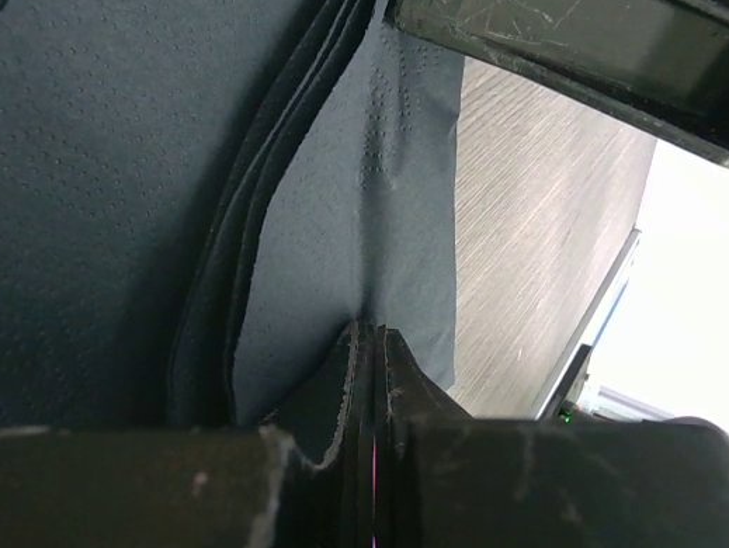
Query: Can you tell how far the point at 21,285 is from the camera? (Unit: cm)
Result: I'd estimate 7.7 cm.
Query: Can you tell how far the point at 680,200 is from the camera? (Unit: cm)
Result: I'd estimate 62.5 cm.
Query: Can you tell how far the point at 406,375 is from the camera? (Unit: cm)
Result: I'd estimate 10.5 cm.
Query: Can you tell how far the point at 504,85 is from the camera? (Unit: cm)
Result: I'd estimate 18.8 cm.
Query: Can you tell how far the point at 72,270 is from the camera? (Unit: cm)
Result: I'd estimate 8.2 cm.
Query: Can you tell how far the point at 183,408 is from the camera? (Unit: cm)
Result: I'd estimate 10.9 cm.
